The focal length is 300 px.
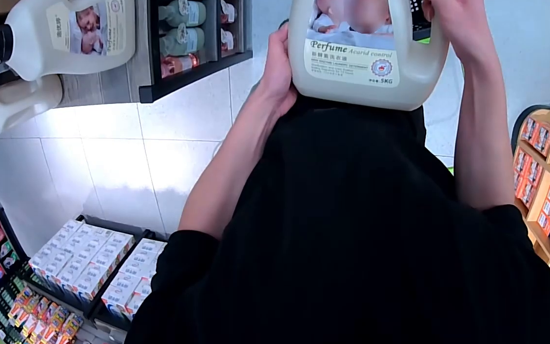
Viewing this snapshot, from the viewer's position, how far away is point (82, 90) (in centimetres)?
65.8

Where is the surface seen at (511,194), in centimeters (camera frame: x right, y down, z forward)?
(32.5, 3.2, 32.0)

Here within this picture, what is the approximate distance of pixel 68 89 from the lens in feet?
2.19

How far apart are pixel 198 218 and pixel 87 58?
14.08 inches

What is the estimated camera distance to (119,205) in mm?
2059

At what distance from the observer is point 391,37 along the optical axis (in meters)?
0.31

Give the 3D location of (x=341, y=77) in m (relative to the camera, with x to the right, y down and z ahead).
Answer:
(0.086, -0.125, 0.378)

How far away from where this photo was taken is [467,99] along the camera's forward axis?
32.3 cm

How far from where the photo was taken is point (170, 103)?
158.6cm

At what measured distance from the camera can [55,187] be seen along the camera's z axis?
231.6 centimetres

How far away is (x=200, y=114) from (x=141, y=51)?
99.3 centimetres

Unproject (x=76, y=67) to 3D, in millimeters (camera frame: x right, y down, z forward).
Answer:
(-352, -181, 419)

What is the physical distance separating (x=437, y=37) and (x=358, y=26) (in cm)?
12.0

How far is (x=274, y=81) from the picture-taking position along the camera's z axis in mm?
399

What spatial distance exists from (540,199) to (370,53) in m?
1.36

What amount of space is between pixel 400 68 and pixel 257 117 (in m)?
0.20

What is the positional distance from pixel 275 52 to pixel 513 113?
1.51m

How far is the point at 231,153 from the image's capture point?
42.5 cm
